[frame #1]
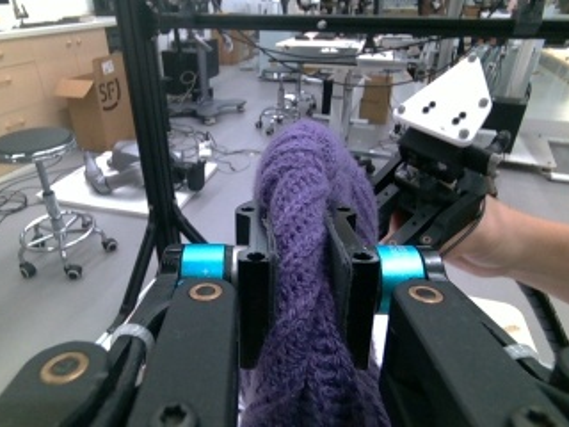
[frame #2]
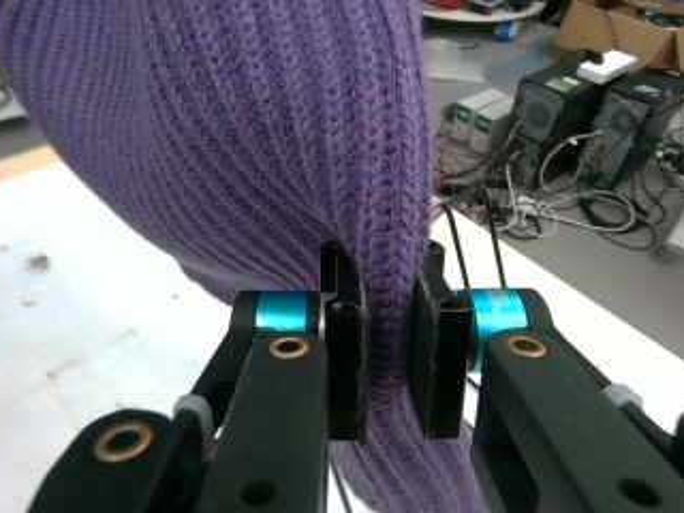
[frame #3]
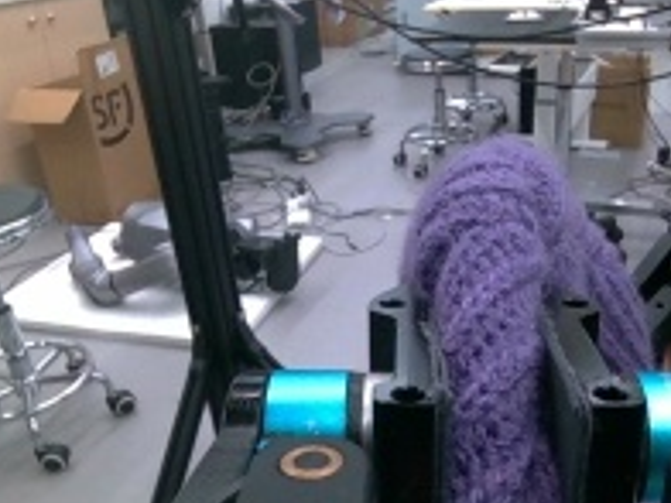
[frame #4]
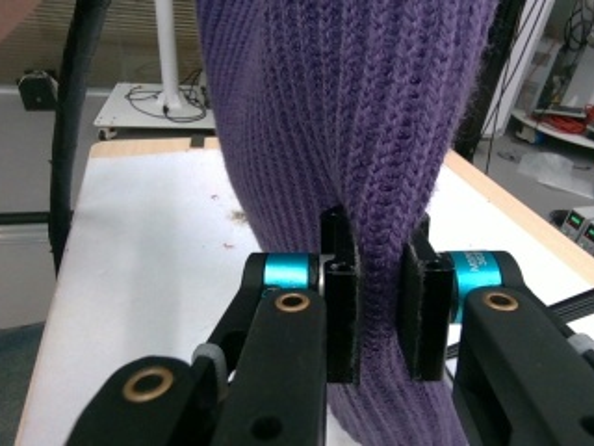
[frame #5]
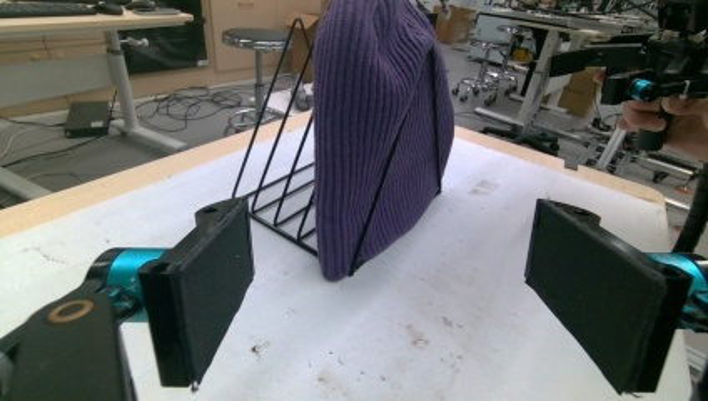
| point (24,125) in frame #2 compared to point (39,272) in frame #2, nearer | point (39,272) in frame #2 |
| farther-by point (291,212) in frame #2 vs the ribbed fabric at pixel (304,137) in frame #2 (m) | 0.03 |
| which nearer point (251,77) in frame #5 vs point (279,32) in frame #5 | point (279,32) in frame #5 |
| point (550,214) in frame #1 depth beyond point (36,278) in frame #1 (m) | 0.65 |
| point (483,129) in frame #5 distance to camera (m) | 2.36 |
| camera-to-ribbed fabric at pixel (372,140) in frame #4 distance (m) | 0.09 |
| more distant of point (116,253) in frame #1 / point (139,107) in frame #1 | point (116,253) in frame #1 |
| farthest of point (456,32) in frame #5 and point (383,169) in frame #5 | point (456,32) in frame #5 |
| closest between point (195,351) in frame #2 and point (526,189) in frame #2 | point (195,351) in frame #2 |
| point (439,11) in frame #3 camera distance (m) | 2.47 |
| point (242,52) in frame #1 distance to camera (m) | 5.92 |
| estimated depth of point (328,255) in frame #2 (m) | 0.11 |
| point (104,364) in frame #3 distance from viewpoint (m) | 2.04 |
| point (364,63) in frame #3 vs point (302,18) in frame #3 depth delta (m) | 1.30 |
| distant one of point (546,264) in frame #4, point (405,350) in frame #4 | point (546,264) in frame #4 |
